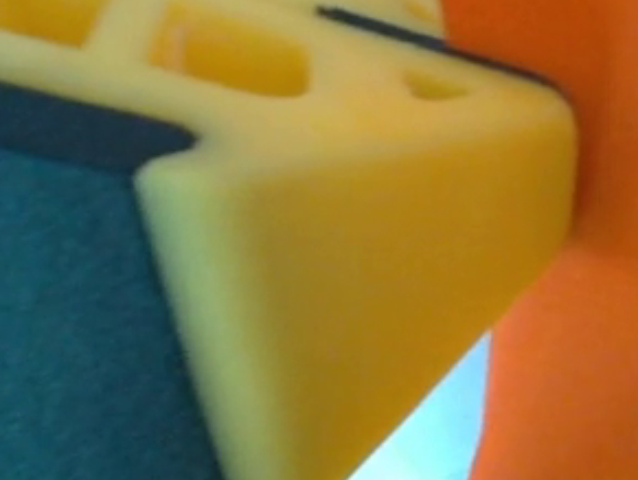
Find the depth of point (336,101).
2.2 in, roughly.
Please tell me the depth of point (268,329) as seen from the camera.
Roughly 2.1 in from the viewpoint.
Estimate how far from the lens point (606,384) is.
I'd say 2.9 in.
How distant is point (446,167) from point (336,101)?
Close to 0.3 in.
